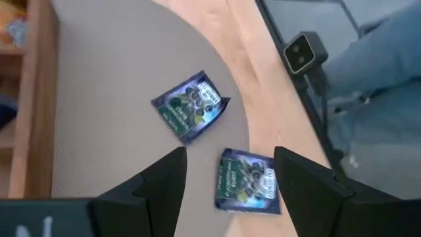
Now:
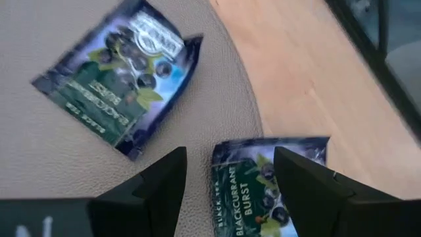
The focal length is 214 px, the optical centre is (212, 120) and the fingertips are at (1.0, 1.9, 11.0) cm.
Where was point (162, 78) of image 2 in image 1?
[207, 112]
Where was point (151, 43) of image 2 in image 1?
[206, 96]
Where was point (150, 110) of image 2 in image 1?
[199, 125]
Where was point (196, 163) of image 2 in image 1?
[213, 154]
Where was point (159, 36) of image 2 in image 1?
[210, 94]
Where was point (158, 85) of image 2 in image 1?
[204, 115]
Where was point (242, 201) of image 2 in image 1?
[232, 179]
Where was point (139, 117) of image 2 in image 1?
[193, 127]
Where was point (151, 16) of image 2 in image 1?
[209, 85]
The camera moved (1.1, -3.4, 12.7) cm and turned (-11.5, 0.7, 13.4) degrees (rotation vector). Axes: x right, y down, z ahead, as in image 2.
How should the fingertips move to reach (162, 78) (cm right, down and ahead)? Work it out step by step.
Match in image 1: (207, 112)
Lens distortion: small
Without the rotation = (207, 112) rotated by (11.5, -0.7, -13.4) degrees = (197, 70)
Parallax in x = 197 − 162 = 35 px
Pixels from centre = 197 − 212 = -15 px
Depth = (focal length × move right − pixels from centre × move ahead) ÷ parallax = (214 × 1.1 − (-15) × 12.7) ÷ 35 = (235.4 − (-190.5)) ÷ 35 = 425.9 ÷ 35 = 12.2 cm
Right of the camera = (x − centre x) × depth ÷ focal length = (162 − 212) × 12.2 ÷ 214 = -2.9 cm
Down from the camera = (y − centre y) × depth ÷ focal length = (78 − 120) × 12.2 ÷ 214 = -2.4 cm
Offset = (right, down, depth) − fingertips = (-2.9, -2.4, 12.2) − (1.0, 1.9, 11.0) = (-3.9, -4.3, 1.2) cm
Between the fingers? no
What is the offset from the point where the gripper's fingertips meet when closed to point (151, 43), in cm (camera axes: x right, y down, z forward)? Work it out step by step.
Match in image 1: (206, 96)
Lens distortion: small
Without the rotation = (206, 96) rotated by (11.5, -0.7, -13.4) degrees = (192, 54)
Parallax in x = 192 − 151 = 41 px
Pixels from centre = 192 − 212 = -20 px
Depth = (focal length × move right − pixels from centre × move ahead) ÷ parallax = (214 × 1.1 − (-20) × 12.7) ÷ 41 = (235.4 − (-254)) ÷ 41 = 489.4 ÷ 41 = 11.9 cm
Right of the camera = (x − centre x) × depth ÷ focal length = (151 − 212) × 11.9 ÷ 214 = -3.4 cm
Down from the camera = (y − centre y) × depth ÷ focal length = (43 − 120) × 11.9 ÷ 214 = -4.3 cm
Offset = (right, down, depth) − fingertips = (-3.4, -4.3, 11.9) − (1.0, 1.9, 11.0) = (-4.4, -6.2, 0.9) cm
Between the fingers? no
